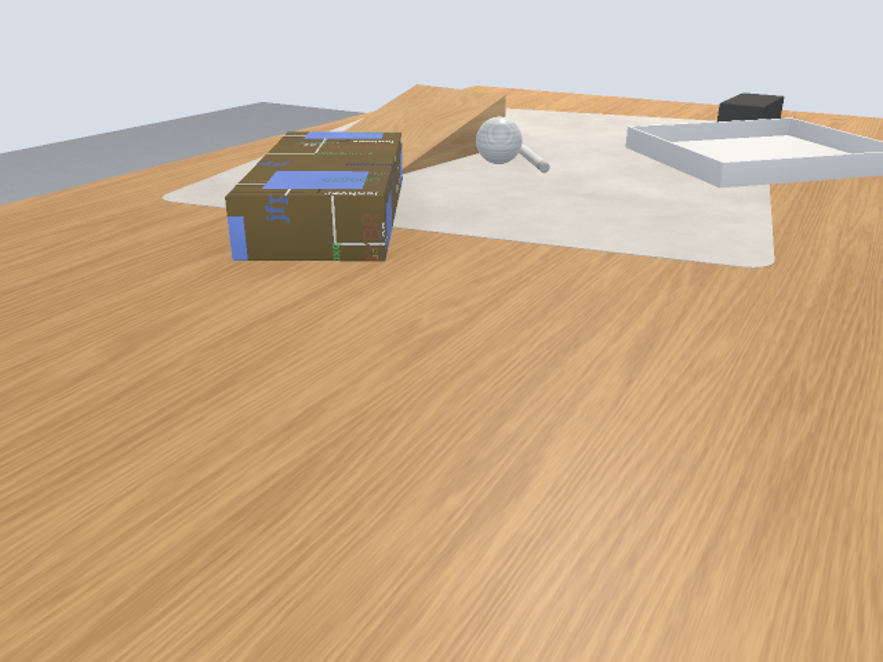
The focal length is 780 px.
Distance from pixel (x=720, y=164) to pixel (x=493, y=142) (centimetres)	18.3
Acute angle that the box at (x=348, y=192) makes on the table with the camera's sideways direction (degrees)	90
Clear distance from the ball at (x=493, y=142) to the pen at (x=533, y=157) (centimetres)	1.0
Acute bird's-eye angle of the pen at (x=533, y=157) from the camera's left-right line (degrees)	81
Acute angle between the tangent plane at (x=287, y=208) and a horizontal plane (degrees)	90
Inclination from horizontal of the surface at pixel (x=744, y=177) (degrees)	90
